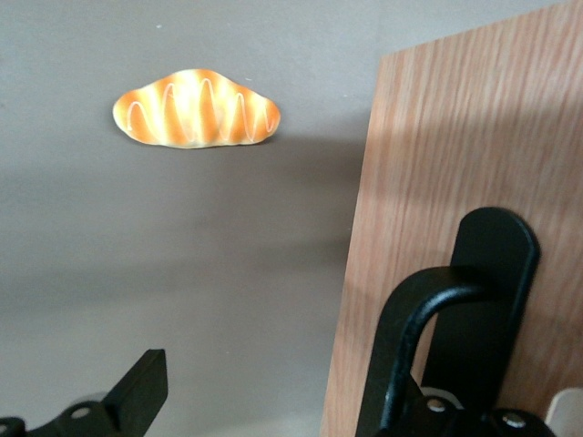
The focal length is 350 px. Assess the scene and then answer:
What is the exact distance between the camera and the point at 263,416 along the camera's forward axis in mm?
432

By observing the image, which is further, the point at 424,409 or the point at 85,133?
the point at 85,133

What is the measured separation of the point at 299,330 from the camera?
410 millimetres

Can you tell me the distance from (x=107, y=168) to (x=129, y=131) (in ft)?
0.164

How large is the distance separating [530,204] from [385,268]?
0.076 m

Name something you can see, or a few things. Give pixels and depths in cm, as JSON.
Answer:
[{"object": "handle", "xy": [492, 265], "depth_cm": 11.9}]

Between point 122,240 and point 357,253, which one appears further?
point 122,240

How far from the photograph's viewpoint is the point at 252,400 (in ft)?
1.378

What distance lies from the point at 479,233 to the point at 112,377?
0.380 meters

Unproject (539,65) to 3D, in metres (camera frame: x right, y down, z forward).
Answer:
(0.078, -0.050, 0.111)

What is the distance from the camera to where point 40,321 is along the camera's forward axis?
0.327m

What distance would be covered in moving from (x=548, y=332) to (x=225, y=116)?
25.8 cm

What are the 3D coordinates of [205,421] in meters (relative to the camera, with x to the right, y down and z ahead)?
(-0.104, 0.230, 0.410)

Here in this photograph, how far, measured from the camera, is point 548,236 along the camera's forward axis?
106mm

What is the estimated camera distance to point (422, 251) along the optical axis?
0.503 feet

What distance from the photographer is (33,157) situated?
289mm

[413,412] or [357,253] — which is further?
[357,253]

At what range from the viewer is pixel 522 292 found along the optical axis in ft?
0.364
